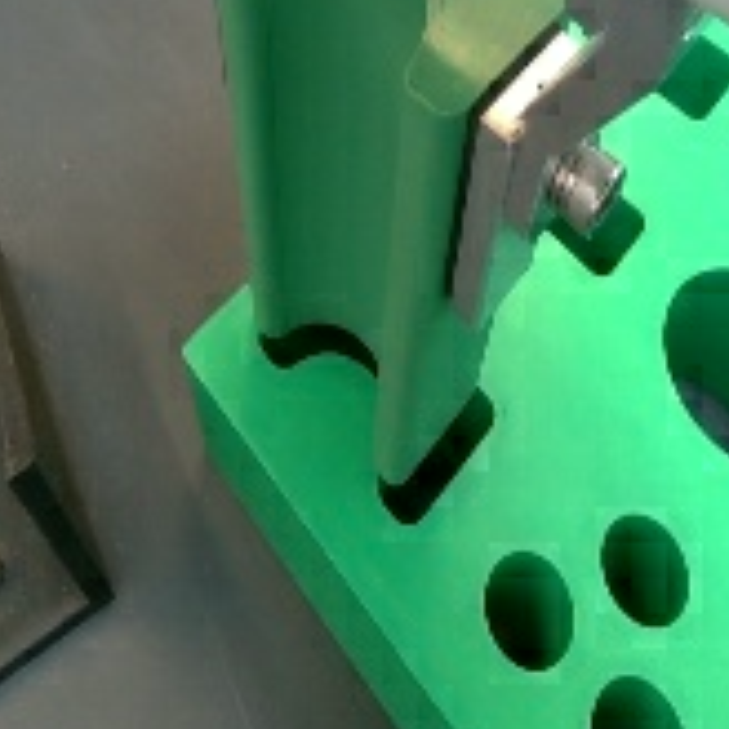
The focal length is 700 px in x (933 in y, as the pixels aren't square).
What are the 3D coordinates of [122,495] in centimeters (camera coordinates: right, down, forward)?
(-8.2, 3.3, 23.5)

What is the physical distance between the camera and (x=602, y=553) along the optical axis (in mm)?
198

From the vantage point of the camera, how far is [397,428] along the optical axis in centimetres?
16.4

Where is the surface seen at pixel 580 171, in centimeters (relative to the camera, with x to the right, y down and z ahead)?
(3.4, -2.3, 11.0)

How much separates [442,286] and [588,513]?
81mm

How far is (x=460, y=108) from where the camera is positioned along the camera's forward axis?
10.2 centimetres

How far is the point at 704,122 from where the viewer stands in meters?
0.246

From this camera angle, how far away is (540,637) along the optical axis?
0.202 m

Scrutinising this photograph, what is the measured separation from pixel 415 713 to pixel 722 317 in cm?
14.1

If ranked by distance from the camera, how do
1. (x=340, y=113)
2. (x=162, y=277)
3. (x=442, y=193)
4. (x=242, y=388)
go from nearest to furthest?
(x=442, y=193) < (x=340, y=113) < (x=242, y=388) < (x=162, y=277)

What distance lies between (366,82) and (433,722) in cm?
11.7

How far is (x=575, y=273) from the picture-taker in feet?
0.713

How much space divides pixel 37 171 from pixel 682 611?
26.7 cm

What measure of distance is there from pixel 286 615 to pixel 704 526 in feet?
0.400

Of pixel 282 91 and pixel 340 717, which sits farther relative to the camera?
pixel 340 717

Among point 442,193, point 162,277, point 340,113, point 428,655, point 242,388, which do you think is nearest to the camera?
point 442,193

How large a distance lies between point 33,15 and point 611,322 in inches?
11.37

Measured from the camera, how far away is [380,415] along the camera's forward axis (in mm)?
165

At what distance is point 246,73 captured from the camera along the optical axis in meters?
0.142

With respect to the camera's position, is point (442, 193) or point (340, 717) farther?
point (340, 717)

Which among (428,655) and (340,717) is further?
(340,717)

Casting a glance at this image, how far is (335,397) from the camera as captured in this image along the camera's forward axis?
197mm

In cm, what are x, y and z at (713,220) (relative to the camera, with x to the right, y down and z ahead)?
(11.4, -3.6, 22.8)
